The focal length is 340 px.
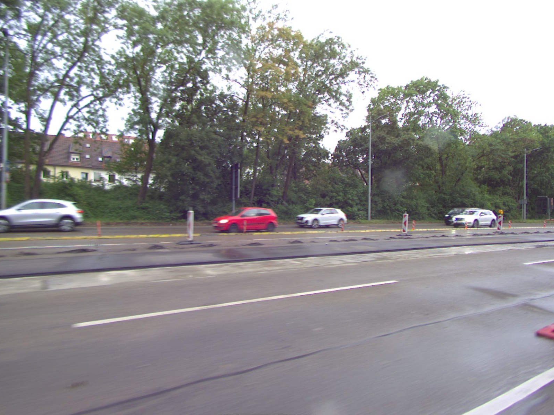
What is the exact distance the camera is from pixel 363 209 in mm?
34046

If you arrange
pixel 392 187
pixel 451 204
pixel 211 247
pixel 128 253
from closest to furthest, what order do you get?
pixel 128 253 → pixel 211 247 → pixel 392 187 → pixel 451 204

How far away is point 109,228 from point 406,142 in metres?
27.7

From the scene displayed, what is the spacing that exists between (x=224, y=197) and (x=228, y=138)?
19.6ft

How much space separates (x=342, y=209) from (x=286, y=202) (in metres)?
5.82

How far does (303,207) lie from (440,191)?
20106mm

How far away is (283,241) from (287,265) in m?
5.50

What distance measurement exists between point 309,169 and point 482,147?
70.6ft

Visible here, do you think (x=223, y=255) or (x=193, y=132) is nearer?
(x=223, y=255)

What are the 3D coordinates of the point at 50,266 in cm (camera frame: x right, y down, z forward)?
(-514, 130, 749)

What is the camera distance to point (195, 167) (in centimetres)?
2394

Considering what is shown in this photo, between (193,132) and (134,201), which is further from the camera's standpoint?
(134,201)

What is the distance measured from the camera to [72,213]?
17148 millimetres

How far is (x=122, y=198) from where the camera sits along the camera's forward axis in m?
24.2

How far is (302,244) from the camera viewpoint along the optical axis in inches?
492

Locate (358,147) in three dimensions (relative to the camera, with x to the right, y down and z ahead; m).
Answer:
(8.37, -5.98, 35.82)

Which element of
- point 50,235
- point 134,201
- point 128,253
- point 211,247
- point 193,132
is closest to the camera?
point 128,253

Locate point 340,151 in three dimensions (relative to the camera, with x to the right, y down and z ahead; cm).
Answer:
(689, -590, 3758)

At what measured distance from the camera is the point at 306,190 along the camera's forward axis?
35.0 m

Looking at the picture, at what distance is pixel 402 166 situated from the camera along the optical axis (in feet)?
134

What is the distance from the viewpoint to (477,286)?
6863mm

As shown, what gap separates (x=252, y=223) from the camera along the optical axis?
19.8m

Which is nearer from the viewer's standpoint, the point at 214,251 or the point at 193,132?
the point at 214,251
